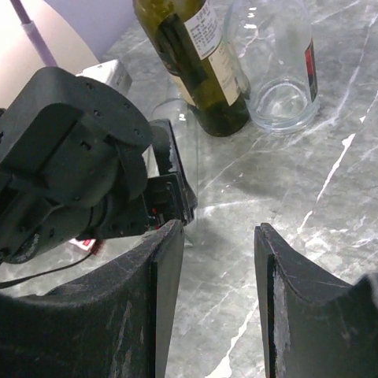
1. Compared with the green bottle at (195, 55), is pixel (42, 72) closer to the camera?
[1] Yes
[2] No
[1]
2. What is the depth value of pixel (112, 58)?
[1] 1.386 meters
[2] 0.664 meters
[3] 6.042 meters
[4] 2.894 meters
[2]
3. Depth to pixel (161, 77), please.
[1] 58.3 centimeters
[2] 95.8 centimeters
[1]
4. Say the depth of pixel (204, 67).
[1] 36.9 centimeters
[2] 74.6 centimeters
[1]
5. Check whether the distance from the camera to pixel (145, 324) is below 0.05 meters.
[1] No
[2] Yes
[1]
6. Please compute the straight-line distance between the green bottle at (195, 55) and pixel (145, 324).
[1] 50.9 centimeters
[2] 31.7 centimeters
[2]
